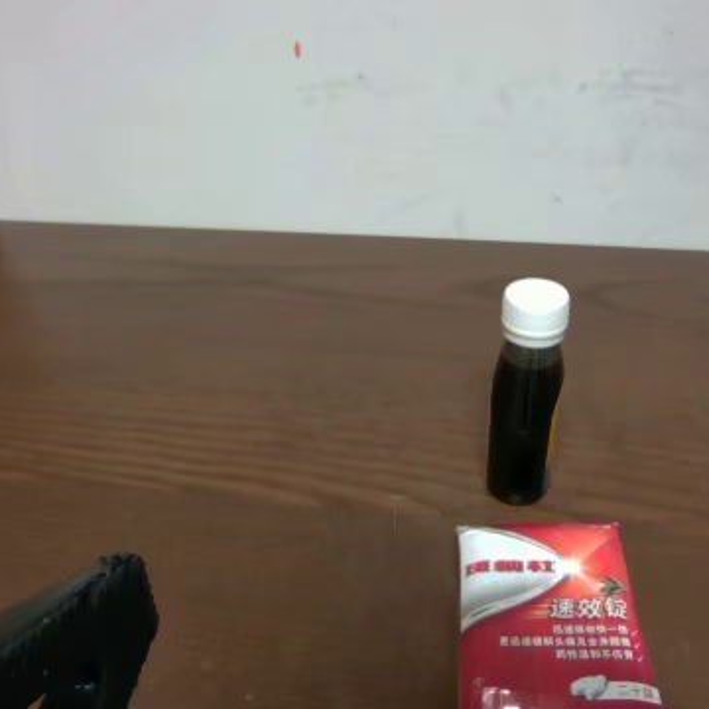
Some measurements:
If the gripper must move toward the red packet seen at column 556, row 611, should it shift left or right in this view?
right
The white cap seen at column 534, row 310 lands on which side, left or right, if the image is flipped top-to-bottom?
right
